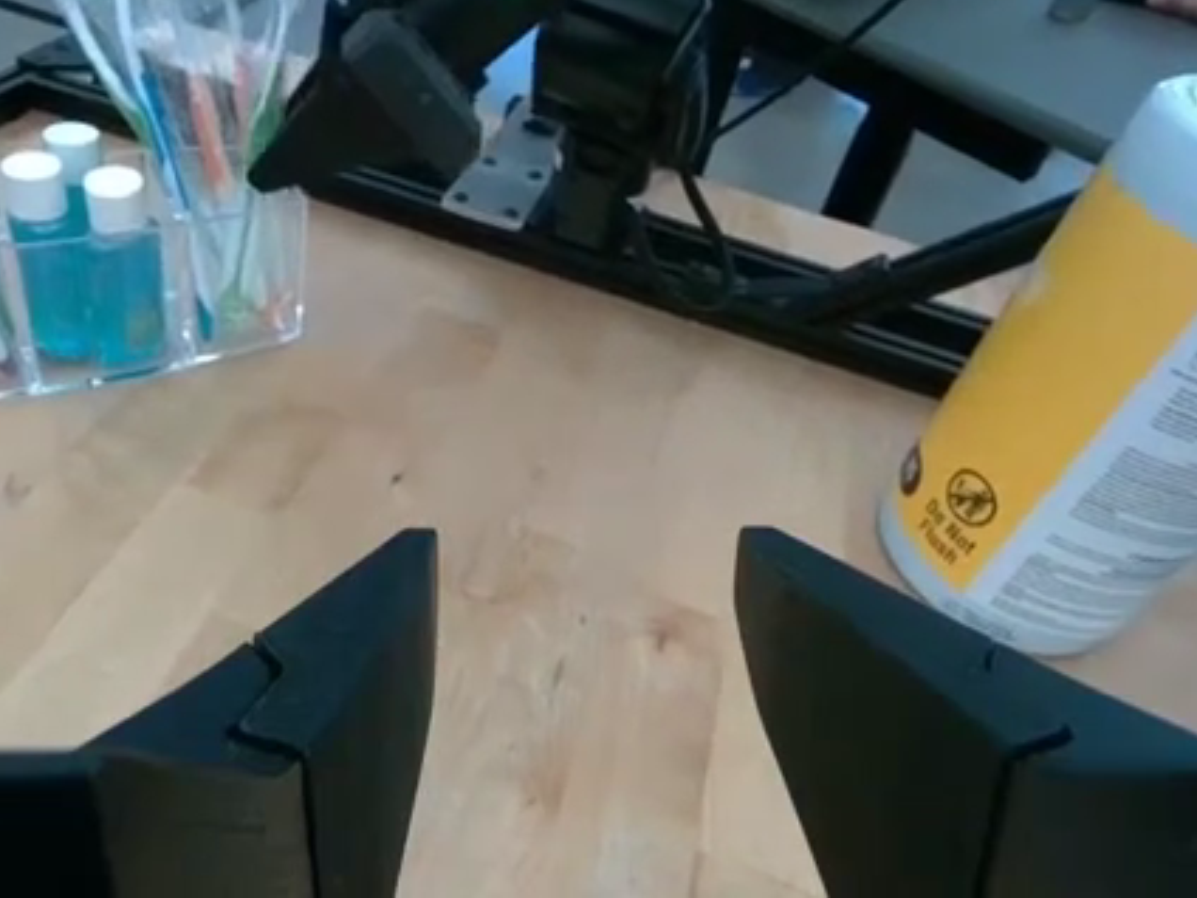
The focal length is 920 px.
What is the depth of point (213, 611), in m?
0.338
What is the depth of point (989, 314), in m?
0.558
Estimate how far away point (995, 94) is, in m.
0.715
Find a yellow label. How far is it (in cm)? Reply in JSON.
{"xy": [1122, 286], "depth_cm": 29.9}
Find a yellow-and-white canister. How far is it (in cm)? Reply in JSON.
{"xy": [1189, 337], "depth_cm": 28.7}
